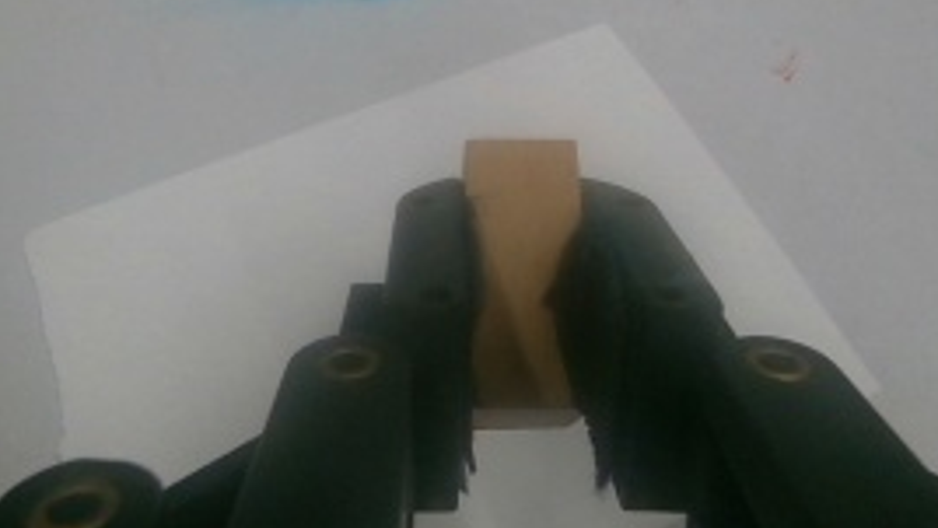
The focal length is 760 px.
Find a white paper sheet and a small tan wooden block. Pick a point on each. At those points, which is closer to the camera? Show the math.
White paper sheet: at (197, 274), depth ≈ 15.2 cm
Small tan wooden block: at (523, 187), depth ≈ 10.1 cm
Comparison: 10.1 < 15.2
Closer: small tan wooden block
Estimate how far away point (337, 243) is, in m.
0.16
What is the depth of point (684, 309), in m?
0.08
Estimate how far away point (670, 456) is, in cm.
8.0
